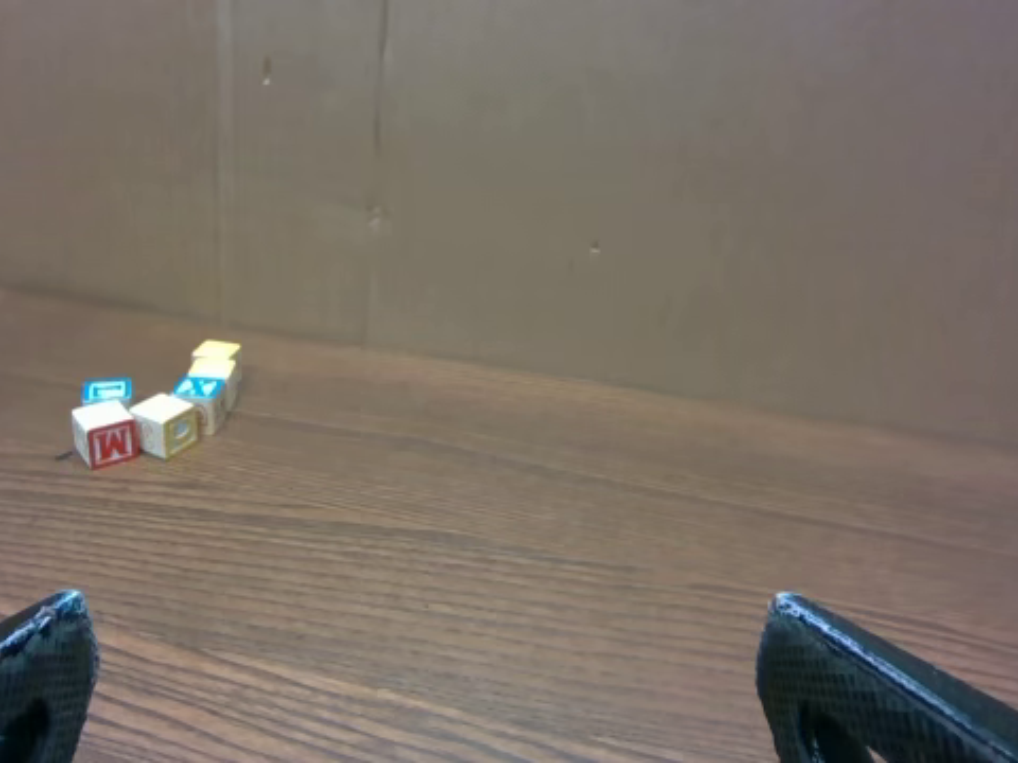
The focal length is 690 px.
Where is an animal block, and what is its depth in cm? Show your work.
Location: (100, 422)
Edges: (97, 403), (112, 463)
Size in the image = sqrt((112 - 97)**2 + (463 - 403)**2) = 62 px
Real size ~ 4.0 cm
Distance from the camera = focal length * real size / size in the image = 690 * 4.0 / 62 = 44.5 cm
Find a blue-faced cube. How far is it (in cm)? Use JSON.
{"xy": [200, 391], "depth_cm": 47.9}
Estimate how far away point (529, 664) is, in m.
0.325
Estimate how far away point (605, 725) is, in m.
0.297
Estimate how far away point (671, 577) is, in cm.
38.8
